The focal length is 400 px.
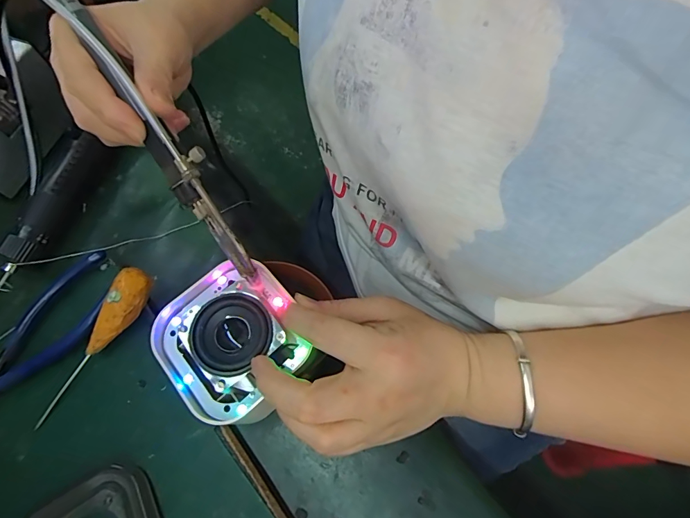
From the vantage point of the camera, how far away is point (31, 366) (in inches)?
10.92

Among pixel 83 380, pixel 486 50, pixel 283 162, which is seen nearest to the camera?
pixel 486 50

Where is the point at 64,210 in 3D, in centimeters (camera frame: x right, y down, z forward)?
(-24.9, -4.3, 34.4)

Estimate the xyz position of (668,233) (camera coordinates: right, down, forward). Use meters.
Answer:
(0.116, -0.009, 0.154)

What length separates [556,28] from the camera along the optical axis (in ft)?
0.511

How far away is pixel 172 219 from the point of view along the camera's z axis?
0.352 m

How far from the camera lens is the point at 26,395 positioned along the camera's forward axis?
27.5 centimetres

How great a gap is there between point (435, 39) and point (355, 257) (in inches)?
9.15

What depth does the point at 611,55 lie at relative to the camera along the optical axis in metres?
0.145

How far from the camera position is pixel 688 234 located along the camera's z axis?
0.497ft

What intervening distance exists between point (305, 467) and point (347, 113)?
23.1 centimetres

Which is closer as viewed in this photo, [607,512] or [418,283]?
[418,283]

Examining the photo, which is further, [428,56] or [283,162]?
[283,162]

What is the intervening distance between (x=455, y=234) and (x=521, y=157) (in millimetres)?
48

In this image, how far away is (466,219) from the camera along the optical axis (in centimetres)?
19.7

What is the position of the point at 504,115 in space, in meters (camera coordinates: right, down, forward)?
(0.067, -0.061, 0.176)

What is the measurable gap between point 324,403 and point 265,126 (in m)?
1.222

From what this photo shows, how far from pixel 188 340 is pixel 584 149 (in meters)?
0.223

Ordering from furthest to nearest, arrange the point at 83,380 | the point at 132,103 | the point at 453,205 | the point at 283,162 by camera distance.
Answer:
the point at 283,162 > the point at 83,380 > the point at 132,103 > the point at 453,205

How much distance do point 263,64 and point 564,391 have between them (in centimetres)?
136.4

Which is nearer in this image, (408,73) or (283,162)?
(408,73)

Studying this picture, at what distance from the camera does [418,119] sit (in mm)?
203

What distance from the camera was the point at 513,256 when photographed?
0.633ft
